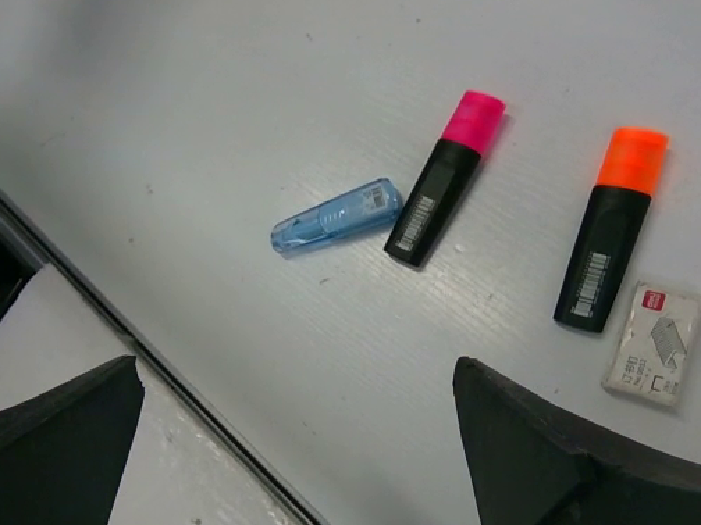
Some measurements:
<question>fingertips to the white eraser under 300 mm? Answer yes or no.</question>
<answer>yes</answer>
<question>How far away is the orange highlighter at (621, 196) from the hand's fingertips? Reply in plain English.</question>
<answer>Distance from the fingertips to the orange highlighter at (621, 196): 210 mm.</answer>
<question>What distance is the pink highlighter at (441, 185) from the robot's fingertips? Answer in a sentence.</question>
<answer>The gap from the gripper tips to the pink highlighter at (441, 185) is around 195 mm.</answer>
